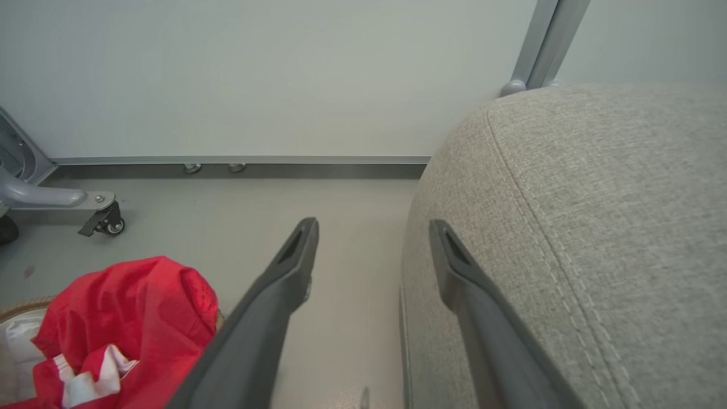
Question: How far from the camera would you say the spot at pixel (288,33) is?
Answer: 16.1 inches

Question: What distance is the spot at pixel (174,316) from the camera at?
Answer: 9.8 inches

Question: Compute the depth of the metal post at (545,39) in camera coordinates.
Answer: 16.4 inches

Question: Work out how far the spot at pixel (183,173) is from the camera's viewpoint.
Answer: 25.9 inches

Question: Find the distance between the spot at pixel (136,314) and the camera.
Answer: 11.7 inches

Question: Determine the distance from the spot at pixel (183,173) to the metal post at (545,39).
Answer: 30.3 inches

